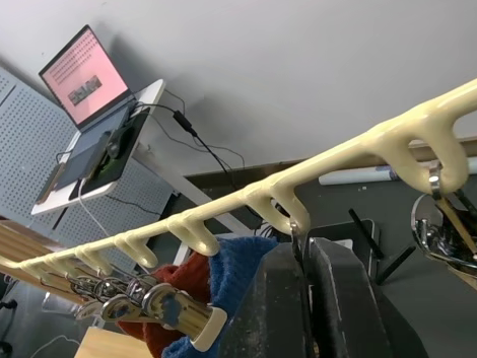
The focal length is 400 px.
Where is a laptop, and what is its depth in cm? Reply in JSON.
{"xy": [82, 78], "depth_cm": 123.9}
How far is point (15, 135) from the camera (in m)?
1.560
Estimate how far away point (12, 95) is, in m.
1.544
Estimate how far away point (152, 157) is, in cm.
112.0
